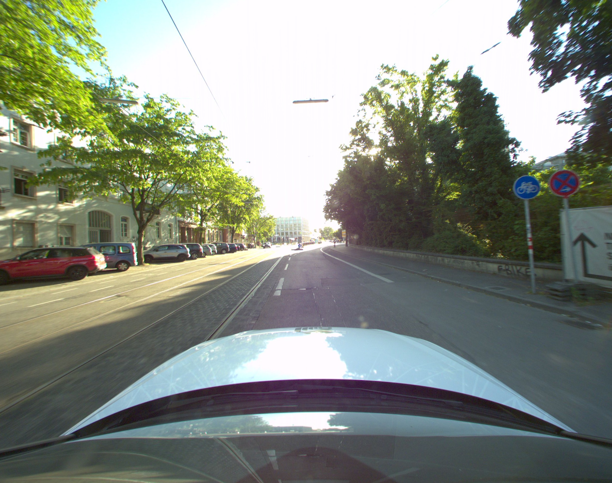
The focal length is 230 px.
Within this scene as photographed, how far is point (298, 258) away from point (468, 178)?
1376cm

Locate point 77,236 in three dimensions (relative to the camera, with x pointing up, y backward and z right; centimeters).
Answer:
(28, -1722, -1752)

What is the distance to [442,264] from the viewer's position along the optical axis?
11697 millimetres

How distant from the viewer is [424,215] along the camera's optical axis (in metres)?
16.7

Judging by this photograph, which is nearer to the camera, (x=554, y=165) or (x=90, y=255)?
(x=554, y=165)

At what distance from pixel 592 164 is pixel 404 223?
949cm

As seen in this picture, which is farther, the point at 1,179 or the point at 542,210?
the point at 1,179

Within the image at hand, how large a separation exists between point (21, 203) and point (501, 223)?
25.3 m

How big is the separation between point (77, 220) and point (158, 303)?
1772cm

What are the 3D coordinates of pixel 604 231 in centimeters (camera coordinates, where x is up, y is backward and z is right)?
(19, -474, 610)

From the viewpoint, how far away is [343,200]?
23802 mm

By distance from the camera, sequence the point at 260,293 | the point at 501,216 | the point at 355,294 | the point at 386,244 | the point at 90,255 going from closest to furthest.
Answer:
the point at 355,294
the point at 260,293
the point at 501,216
the point at 90,255
the point at 386,244

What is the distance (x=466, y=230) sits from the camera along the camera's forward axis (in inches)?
485

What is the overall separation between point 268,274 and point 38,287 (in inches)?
383

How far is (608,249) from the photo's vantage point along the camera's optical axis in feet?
15.5

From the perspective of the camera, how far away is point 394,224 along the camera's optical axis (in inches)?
678

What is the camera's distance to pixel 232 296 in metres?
6.61

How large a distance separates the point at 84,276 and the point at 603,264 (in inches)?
730

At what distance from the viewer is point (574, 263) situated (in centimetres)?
541

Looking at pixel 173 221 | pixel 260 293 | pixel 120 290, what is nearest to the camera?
pixel 260 293

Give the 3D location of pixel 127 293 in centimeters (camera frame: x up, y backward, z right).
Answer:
(-178, -780, -624)

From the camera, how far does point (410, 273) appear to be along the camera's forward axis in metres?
10.3
